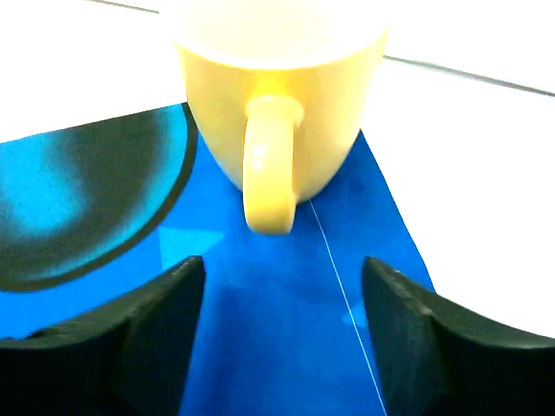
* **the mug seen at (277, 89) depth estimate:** 115 millimetres
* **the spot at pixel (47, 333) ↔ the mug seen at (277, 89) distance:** 87 millimetres
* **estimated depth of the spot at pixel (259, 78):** 113 millimetres
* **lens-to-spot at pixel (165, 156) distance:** 218 millimetres
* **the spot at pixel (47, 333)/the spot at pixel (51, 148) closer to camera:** the spot at pixel (47, 333)
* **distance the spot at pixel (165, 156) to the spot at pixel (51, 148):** 69 millimetres
